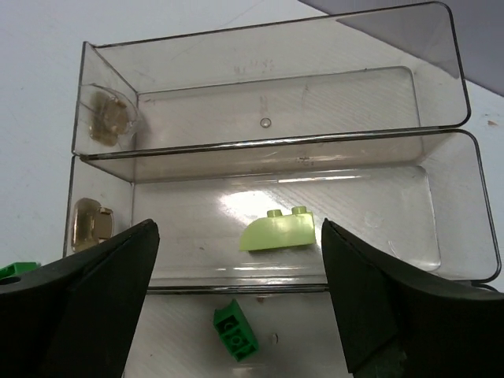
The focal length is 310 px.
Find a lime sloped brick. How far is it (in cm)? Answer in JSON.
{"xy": [277, 231], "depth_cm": 18.9}
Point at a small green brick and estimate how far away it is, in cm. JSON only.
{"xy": [235, 331], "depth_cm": 19.5}
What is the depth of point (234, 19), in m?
0.265
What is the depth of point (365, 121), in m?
0.229
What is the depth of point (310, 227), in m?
0.186
